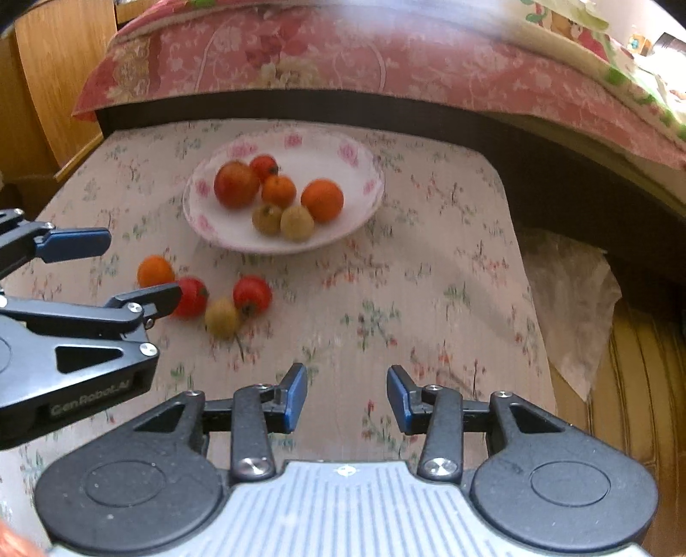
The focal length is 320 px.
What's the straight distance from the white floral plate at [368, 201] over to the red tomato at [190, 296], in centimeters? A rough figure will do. About 16 cm, straight-line.
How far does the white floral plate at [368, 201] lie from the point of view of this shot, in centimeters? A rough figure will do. The white floral plate at [368, 201] sits about 26 cm away.
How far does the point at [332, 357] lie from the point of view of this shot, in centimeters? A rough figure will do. 22 cm.
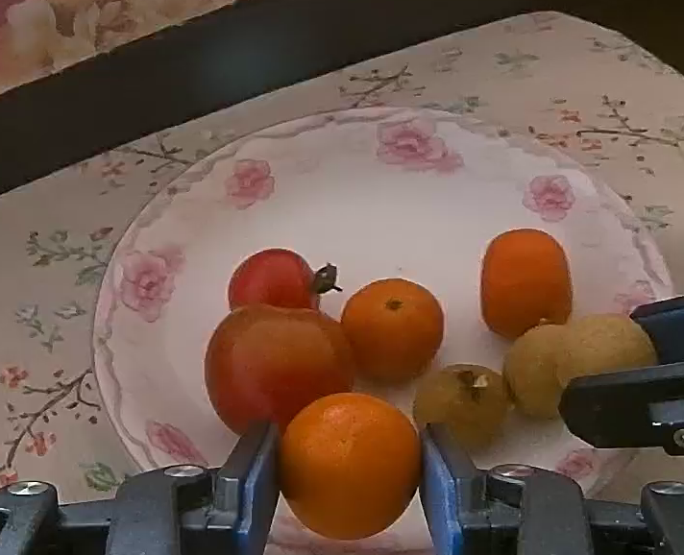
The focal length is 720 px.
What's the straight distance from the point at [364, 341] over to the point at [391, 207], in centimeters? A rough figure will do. About 8 cm, straight-line.
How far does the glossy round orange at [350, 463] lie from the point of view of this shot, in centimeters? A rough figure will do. The glossy round orange at [350, 463] sits about 13 cm away.
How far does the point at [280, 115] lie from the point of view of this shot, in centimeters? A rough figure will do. 34 cm.
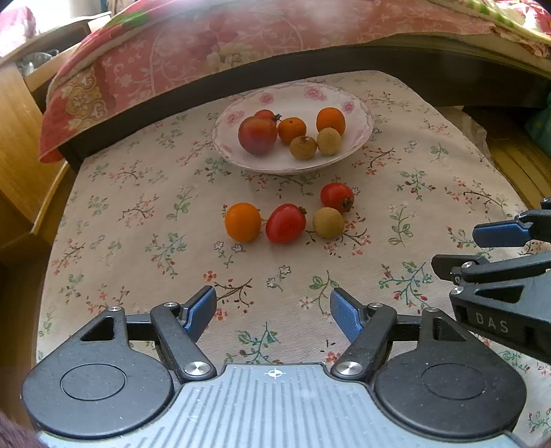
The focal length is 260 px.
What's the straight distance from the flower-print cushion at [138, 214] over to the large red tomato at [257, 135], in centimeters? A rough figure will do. About 16 cm, straight-line.
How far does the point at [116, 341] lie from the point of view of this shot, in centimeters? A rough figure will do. The point at [116, 341] sits about 6 cm away.
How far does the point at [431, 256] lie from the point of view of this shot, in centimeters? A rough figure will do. 19 cm.
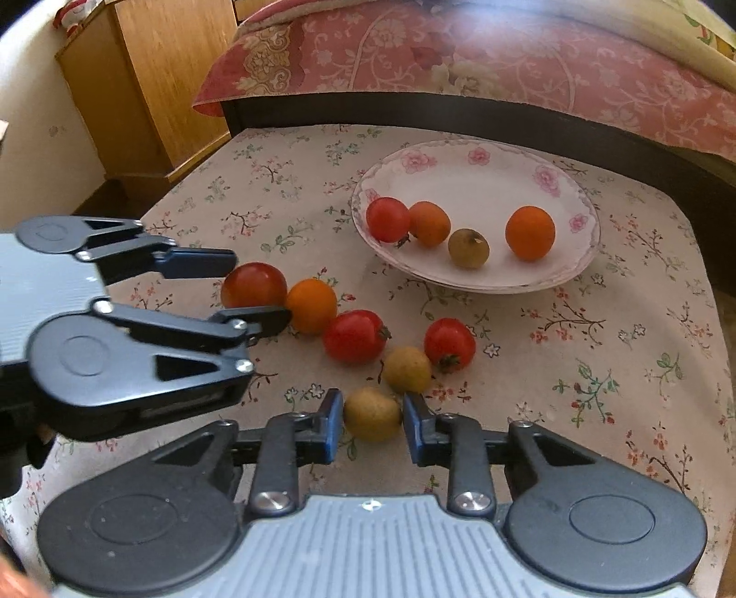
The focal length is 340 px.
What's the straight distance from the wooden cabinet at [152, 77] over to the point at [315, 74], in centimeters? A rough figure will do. About 52 cm, straight-line.
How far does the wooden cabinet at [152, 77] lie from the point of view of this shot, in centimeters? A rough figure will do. The wooden cabinet at [152, 77] sits about 51 cm away.
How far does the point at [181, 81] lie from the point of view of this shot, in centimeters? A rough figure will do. 59 cm.
